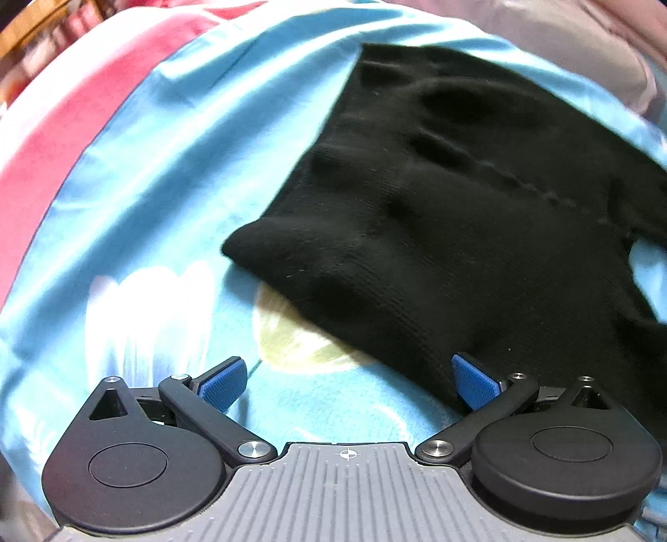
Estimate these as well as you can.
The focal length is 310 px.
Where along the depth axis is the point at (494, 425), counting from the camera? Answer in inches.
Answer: 2.5 in
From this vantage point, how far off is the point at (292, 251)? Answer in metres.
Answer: 0.171 m
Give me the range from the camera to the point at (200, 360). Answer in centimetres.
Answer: 16.2 cm
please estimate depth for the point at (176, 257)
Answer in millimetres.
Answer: 188 mm
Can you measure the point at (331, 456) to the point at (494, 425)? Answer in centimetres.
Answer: 4.0 cm
